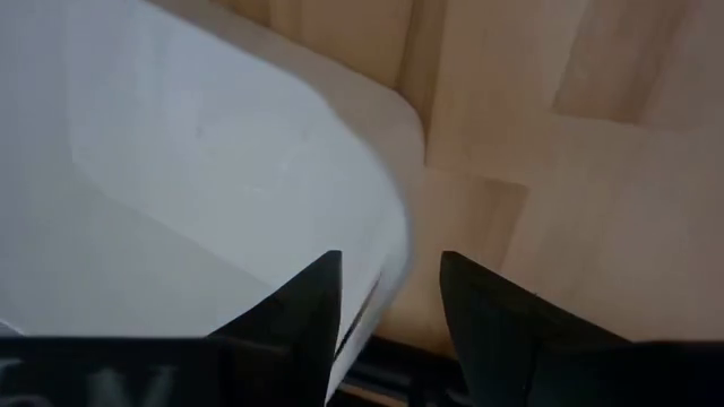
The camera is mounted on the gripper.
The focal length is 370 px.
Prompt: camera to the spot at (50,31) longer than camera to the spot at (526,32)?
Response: Yes

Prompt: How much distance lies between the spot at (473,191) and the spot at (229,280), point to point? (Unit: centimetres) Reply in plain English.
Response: As the crow flies, the spot at (473,191) to the spot at (229,280) is 15.0 centimeters.

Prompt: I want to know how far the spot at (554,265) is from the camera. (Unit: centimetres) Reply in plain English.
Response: From the viewpoint of this photo, the spot at (554,265) is 15.1 centimeters away.

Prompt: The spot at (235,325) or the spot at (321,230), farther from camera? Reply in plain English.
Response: Of the spot at (235,325) and the spot at (321,230), the camera is farther from the spot at (321,230).

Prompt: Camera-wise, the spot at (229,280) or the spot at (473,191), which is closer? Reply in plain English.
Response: From the camera's viewpoint, the closer of the spot at (229,280) and the spot at (473,191) is the spot at (473,191).

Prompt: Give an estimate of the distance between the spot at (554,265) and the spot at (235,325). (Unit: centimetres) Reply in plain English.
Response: A string stretched from the spot at (554,265) to the spot at (235,325) would measure 13.4 centimeters.

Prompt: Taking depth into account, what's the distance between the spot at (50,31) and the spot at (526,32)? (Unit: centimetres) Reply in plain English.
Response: The estimated distance from the spot at (526,32) to the spot at (50,31) is 20.9 centimeters.

